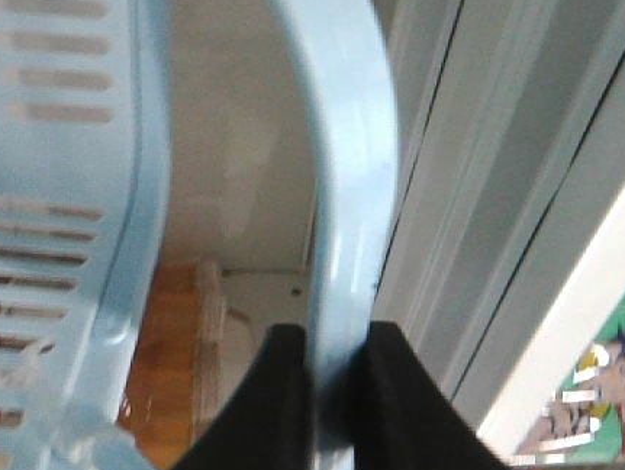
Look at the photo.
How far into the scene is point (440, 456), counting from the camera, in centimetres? 8.0 cm
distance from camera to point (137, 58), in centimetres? 28.4 cm
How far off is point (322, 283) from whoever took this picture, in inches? 4.0 in
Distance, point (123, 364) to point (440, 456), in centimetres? 19.1 cm
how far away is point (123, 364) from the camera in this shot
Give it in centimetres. 25.2 cm
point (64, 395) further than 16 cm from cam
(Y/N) Y
